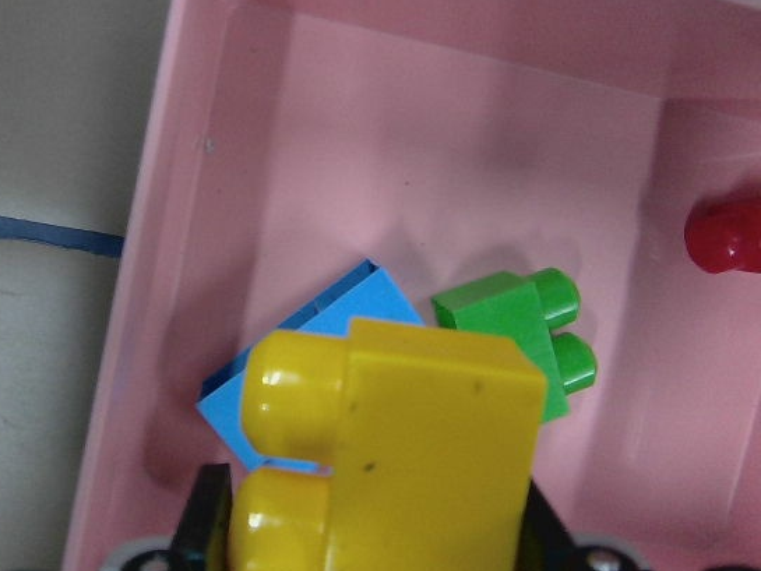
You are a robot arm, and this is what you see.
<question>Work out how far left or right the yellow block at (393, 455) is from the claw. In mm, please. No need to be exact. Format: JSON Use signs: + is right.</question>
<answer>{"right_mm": 2}</answer>
